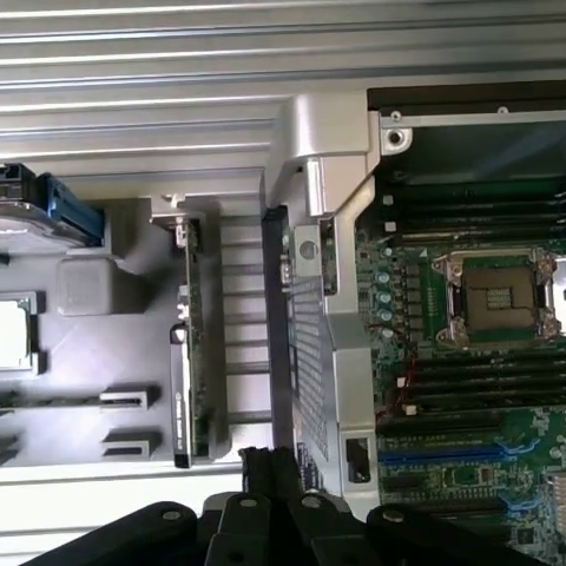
the CPU socket at (500, 307) camera distance = 35.6 cm
the CPU socket at (500, 307) breadth = 8.2 cm
